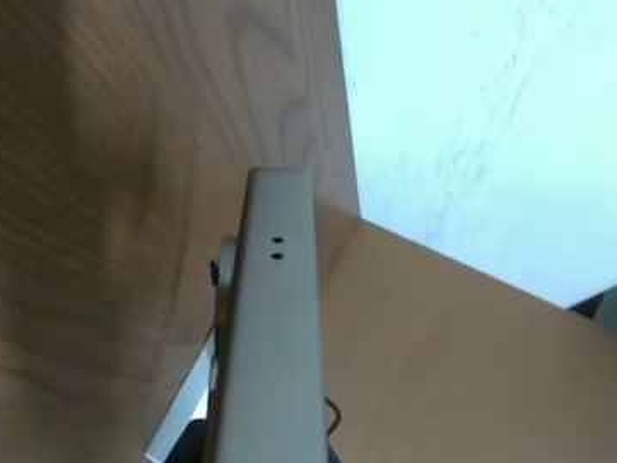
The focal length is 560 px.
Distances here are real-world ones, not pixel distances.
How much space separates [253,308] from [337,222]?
0.743 m

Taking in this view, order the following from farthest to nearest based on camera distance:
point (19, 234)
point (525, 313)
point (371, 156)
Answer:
1. point (525, 313)
2. point (371, 156)
3. point (19, 234)

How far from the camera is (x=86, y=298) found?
0.992 feet

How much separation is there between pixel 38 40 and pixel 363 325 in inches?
31.11

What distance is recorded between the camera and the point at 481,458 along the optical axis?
84.3cm

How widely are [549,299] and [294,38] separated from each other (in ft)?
2.203

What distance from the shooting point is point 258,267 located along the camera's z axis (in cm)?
10.2

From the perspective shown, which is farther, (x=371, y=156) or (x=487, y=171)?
(x=371, y=156)

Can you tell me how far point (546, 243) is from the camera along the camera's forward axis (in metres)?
0.713

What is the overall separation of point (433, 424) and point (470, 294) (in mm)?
214

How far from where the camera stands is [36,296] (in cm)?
25.9

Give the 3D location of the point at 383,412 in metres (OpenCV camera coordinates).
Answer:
(0.117, 0.287, 0.882)

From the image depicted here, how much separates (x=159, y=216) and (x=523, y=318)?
71.7 cm

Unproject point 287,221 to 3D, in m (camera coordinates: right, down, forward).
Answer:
(-0.004, -0.002, 0.115)

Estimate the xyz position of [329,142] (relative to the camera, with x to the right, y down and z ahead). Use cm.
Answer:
(2.1, -9.6, 61.5)

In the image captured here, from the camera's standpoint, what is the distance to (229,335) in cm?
8.7

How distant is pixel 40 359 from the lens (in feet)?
0.935

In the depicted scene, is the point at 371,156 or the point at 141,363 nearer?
the point at 141,363

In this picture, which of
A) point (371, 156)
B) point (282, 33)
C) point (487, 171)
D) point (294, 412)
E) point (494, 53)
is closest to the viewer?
point (294, 412)

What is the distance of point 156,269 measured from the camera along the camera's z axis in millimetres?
366

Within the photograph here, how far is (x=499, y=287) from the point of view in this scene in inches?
36.16

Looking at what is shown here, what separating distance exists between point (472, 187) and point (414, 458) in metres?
0.443

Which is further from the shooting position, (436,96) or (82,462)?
(436,96)
